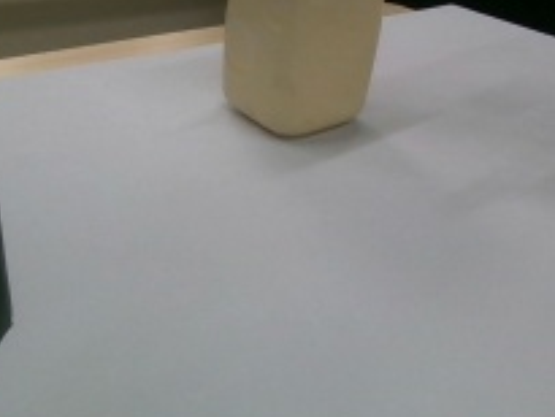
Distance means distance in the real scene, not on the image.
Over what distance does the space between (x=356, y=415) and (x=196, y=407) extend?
57 mm

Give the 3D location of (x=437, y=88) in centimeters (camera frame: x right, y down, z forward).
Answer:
(13.3, -10.2, 50.0)

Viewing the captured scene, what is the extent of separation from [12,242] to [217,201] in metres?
0.107

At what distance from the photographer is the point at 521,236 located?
324mm

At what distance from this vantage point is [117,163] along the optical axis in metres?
0.343

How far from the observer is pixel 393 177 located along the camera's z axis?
363mm

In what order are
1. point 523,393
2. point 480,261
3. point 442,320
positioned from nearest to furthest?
1. point 523,393
2. point 442,320
3. point 480,261

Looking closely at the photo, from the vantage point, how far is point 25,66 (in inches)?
19.70

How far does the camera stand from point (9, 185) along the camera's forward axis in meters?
0.312

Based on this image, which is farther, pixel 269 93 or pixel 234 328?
pixel 269 93

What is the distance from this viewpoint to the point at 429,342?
0.251 meters

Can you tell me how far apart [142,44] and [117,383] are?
1.435 ft

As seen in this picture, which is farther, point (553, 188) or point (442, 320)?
point (553, 188)

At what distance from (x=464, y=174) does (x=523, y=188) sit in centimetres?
3.5

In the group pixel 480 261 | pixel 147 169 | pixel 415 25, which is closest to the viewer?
pixel 480 261

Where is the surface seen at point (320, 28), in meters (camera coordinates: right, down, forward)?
(0.025, -0.107, 0.345)

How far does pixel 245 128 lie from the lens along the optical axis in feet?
1.308

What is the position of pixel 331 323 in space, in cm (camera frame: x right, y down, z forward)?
(2.2, 4.8, 25.3)

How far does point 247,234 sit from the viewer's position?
300 mm

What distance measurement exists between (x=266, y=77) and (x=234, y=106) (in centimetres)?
4.7

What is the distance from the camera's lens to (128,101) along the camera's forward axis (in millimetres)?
416

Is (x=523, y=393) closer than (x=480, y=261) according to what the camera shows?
Yes

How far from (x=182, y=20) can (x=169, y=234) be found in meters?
1.635
